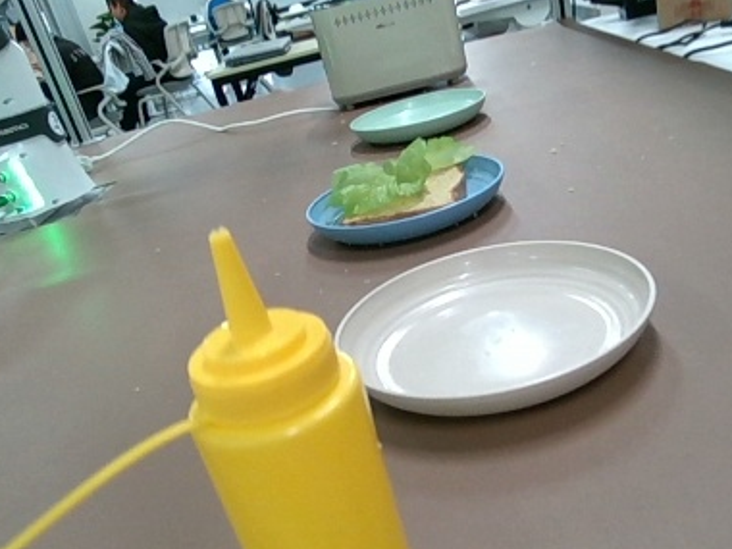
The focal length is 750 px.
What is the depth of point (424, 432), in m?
0.405
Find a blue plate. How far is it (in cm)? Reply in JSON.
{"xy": [374, 232], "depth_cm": 65.5}
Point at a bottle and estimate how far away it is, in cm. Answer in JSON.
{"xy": [284, 434], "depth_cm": 18.1}
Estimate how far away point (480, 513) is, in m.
0.339
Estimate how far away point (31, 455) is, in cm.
48.3
